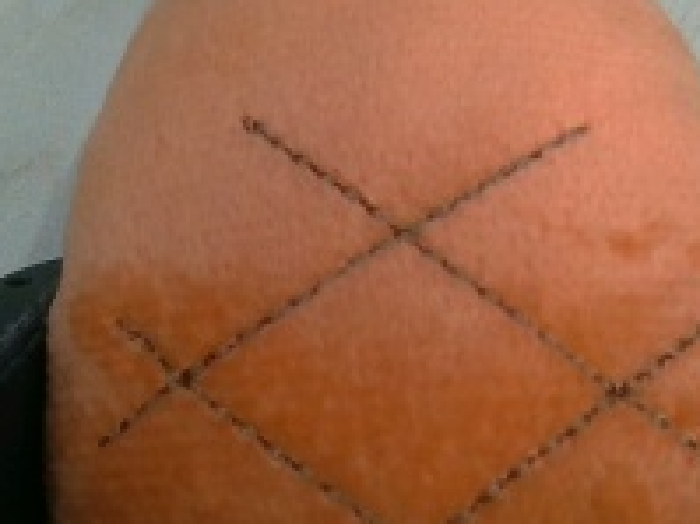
1. What's the depth to point <307, 311> (centimeters)? Number only.
6.4
2. What's the depth to point <1, 128> (centimeters)? Number only.
11.5
3. What's the depth to point <297, 413> (centimeters)? Number only.
6.3
4. What's the depth to point <307, 476> (centimeters)? Number only.
6.3
5. What's the depth to point <8, 36> (centimeters)? Number only.
11.6
